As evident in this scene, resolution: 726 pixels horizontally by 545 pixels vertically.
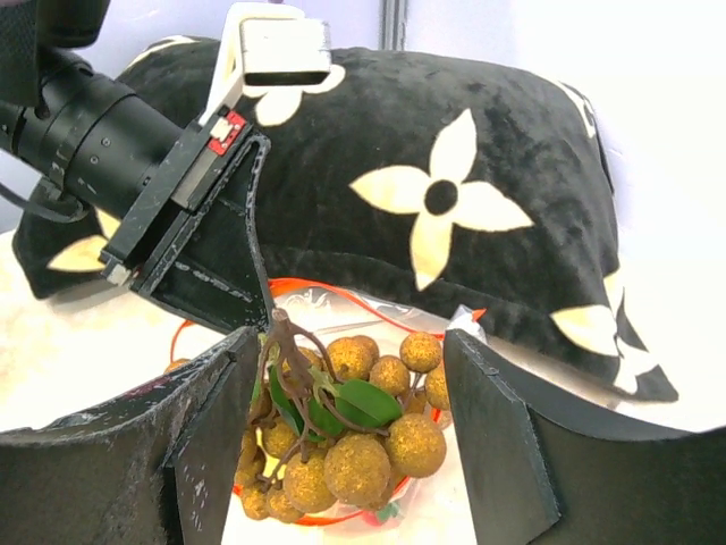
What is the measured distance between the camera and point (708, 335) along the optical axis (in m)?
0.482

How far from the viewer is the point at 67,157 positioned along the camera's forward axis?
194 mm

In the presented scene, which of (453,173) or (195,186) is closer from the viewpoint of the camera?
(195,186)

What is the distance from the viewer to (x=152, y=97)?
466 mm

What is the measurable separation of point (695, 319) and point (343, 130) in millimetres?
444

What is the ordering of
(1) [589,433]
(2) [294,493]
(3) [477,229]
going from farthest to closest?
(3) [477,229] → (2) [294,493] → (1) [589,433]

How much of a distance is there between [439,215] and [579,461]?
362mm

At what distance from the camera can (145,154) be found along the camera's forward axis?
8.00 inches

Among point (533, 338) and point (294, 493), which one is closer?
point (294, 493)

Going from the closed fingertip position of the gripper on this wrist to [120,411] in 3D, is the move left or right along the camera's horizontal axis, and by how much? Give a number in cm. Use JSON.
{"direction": "left", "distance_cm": 4.0}

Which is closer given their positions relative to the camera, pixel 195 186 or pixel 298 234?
pixel 195 186

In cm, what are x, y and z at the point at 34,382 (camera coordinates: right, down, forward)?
(-32.9, 10.6, 44.1)

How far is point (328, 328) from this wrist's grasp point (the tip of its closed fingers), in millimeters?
342

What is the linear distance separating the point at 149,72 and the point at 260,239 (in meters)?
0.228

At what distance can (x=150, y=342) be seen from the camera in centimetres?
47.3

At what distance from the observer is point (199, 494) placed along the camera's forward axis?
9.3cm

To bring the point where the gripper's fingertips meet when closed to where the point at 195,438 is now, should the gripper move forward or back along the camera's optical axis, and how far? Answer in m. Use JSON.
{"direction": "back", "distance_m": 0.059}

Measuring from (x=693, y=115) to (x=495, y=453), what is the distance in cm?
54.3

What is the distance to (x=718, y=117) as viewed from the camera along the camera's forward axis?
45.6 cm

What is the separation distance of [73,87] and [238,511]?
0.323 metres

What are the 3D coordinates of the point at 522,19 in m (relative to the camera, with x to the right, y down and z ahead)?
(0.219, -0.351, 0.603)

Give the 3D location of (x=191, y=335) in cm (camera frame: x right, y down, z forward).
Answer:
(-18.6, 6.4, 47.9)

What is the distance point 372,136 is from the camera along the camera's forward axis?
16.49 inches

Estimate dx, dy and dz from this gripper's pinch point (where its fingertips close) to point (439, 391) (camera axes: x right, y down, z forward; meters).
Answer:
(0.041, 0.035, 0.065)

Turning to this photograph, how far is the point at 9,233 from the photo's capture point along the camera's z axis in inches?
23.22

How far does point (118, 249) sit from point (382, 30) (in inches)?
29.75

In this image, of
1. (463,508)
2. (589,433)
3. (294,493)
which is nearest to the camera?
(589,433)
